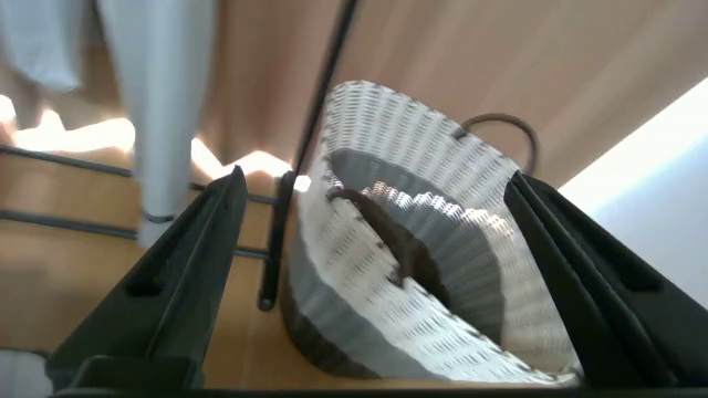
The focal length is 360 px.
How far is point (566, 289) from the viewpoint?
131 mm

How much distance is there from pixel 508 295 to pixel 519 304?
0.025m

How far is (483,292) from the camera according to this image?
2.132ft

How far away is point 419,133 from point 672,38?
0.514m

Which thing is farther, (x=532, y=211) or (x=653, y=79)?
(x=653, y=79)

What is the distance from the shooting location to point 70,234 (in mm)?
718

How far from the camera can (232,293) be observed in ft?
2.530

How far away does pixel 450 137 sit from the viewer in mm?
668

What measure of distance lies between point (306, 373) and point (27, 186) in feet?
2.293

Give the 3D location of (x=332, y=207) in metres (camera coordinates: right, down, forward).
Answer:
(-0.023, 0.008, 0.426)

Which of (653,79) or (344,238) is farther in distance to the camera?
(653,79)

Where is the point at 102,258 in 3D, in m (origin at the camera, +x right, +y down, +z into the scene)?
(-0.505, 0.116, 0.718)

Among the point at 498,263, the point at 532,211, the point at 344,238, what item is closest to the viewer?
the point at 532,211

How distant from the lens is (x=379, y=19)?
735 millimetres

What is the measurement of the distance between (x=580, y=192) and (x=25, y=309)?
1297 millimetres

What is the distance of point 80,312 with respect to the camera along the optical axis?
2.151ft

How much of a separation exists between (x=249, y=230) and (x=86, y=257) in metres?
0.325

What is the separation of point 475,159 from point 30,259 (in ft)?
2.825

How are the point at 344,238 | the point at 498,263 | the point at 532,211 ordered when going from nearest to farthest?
the point at 532,211 < the point at 344,238 < the point at 498,263

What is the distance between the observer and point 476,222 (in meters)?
0.687

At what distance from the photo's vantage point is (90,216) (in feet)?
2.447

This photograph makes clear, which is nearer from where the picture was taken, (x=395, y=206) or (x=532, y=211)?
(x=532, y=211)

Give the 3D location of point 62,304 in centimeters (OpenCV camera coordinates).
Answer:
(-53.8, 19.3, 65.6)
